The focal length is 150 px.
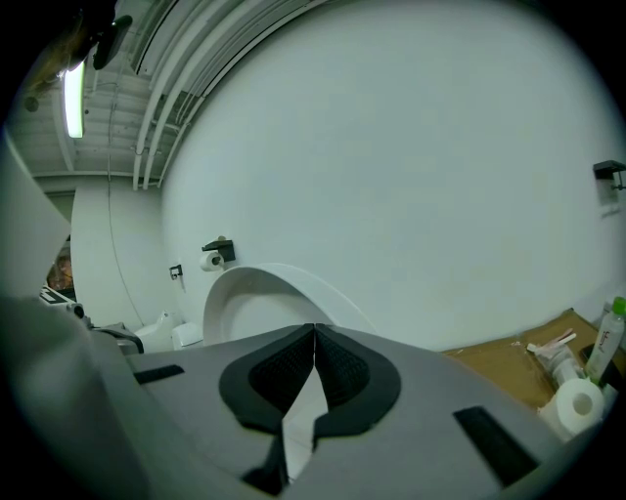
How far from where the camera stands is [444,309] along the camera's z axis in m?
0.282

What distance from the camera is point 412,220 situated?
0.308 metres

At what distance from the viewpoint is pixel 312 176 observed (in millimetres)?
419

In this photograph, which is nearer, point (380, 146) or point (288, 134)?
point (380, 146)

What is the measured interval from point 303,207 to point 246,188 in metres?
0.308

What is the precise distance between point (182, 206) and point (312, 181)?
1351 mm

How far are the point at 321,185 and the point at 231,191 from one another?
0.477 meters

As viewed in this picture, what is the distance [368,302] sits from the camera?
0.377 m

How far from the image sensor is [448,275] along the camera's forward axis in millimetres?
276

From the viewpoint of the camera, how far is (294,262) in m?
0.480

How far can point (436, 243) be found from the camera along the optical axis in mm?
285

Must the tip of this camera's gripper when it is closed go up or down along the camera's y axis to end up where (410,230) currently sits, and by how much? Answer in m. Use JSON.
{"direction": "up", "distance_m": 0.100}

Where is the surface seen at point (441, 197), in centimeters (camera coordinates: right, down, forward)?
(29.4, -12.3, 26.8)

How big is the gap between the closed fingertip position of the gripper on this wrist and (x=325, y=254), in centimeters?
32.4

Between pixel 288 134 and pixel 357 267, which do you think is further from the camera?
pixel 288 134

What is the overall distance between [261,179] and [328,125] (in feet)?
1.008

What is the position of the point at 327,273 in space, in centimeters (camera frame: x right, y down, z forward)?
(3.7, 6.9, 42.8)

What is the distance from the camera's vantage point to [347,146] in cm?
35.8

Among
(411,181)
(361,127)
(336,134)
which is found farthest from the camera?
(336,134)

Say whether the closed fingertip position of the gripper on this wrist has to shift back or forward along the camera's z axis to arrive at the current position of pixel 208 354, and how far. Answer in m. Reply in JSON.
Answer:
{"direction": "back", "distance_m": 0.055}

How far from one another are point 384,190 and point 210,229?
88.5 cm

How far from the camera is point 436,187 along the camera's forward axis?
0.270 m

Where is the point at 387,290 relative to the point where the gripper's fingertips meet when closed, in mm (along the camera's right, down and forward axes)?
(196, 50, 244)

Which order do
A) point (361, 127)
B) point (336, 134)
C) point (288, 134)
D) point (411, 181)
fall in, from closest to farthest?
point (411, 181) → point (361, 127) → point (336, 134) → point (288, 134)

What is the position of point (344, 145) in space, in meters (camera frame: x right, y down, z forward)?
(0.086, -0.300, 0.360)

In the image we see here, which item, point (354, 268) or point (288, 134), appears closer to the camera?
point (354, 268)

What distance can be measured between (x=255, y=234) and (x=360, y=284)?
42.7 cm
